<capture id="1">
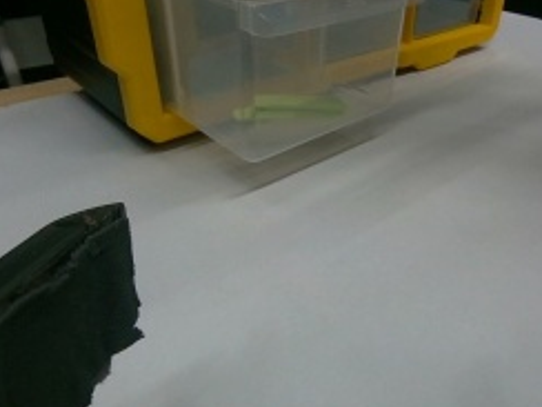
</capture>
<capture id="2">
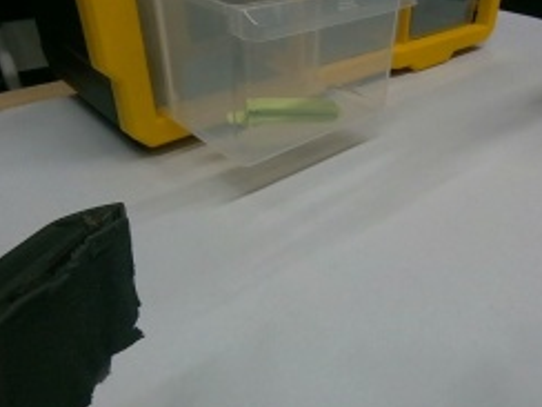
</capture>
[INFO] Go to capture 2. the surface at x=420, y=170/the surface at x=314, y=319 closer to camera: surface at x=314, y=319
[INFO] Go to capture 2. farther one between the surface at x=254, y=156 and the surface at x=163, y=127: surface at x=163, y=127
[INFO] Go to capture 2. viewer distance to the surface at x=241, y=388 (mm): 171
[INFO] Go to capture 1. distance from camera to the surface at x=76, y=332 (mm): 78
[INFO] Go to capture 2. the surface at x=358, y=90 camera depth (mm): 283
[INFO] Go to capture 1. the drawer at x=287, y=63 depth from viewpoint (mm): 239
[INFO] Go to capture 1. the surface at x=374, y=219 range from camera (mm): 248
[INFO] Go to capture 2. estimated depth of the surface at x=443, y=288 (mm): 206
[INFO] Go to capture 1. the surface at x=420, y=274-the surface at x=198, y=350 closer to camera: surface at x=198, y=350
